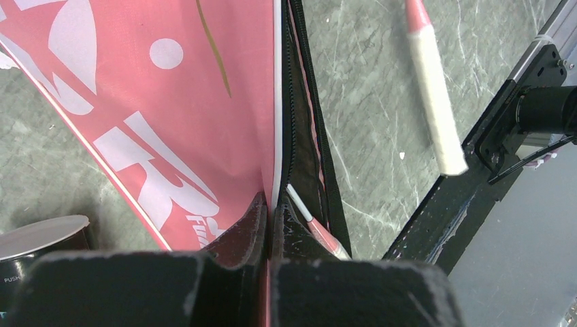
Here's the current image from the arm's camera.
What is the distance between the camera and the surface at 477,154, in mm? ~414 mm
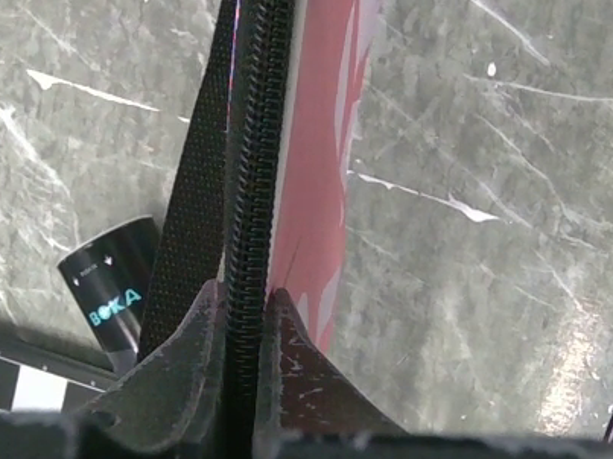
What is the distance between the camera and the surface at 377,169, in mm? ~413 mm
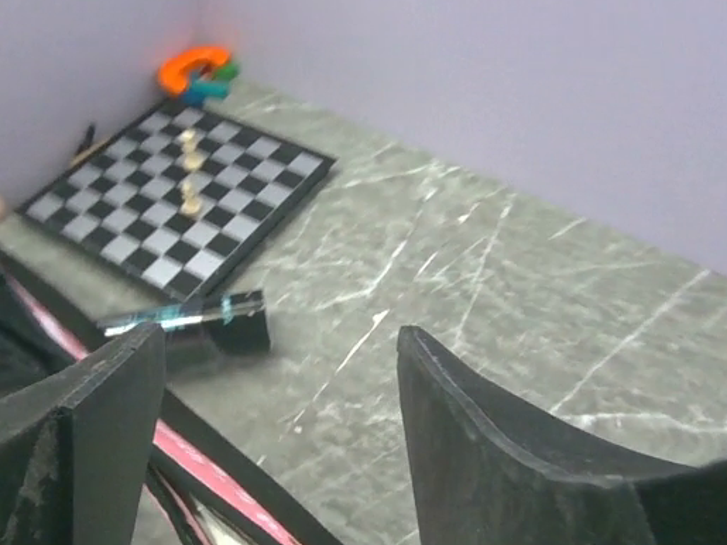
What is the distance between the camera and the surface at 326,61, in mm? ~899 mm
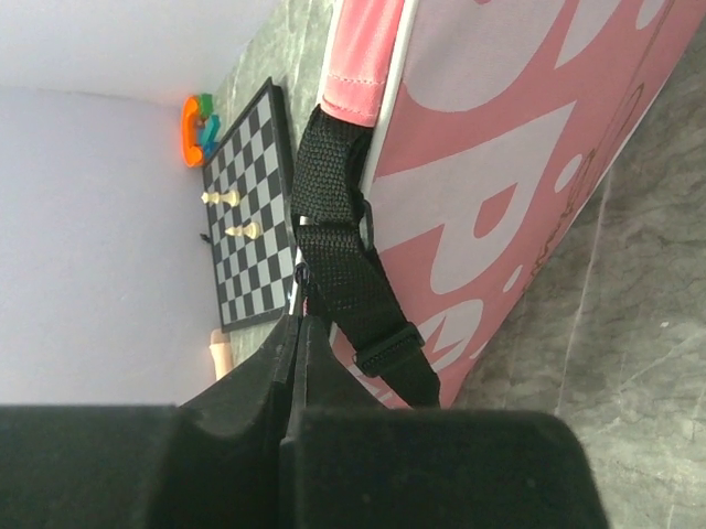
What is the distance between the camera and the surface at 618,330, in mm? ~303 mm
